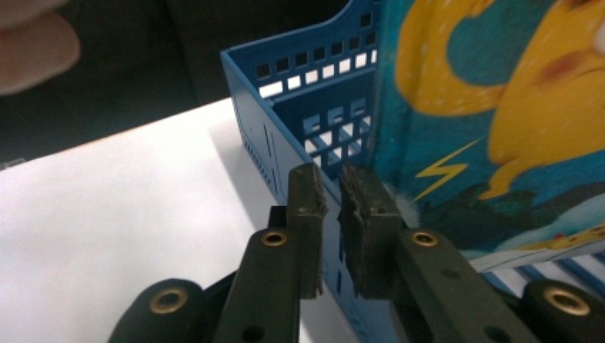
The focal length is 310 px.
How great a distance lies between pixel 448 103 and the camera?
10.0 cm

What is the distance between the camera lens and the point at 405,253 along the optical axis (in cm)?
6.6

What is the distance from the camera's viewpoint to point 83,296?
0.19m

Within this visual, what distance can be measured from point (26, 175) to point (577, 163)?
1.274ft

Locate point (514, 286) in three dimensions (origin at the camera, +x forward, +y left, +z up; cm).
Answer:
(17.8, -12.3, -6.7)

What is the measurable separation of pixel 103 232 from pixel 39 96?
855mm

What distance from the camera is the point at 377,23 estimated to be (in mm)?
270

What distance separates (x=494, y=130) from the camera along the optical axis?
108 millimetres

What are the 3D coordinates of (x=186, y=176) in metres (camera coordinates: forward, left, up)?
(0.263, 0.098, -0.005)

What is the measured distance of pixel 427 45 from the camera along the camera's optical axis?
8.7 cm

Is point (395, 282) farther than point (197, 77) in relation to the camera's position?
No

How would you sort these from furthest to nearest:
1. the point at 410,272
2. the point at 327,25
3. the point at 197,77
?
the point at 197,77, the point at 327,25, the point at 410,272

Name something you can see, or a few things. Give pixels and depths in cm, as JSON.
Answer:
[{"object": "book cover", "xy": [500, 107], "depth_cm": 10.3}]

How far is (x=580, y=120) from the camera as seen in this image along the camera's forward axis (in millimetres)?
106

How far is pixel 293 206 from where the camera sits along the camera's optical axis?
0.08m

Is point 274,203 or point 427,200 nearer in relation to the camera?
point 427,200

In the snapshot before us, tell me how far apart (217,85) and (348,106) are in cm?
95.2

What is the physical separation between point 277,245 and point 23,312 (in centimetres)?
21.7
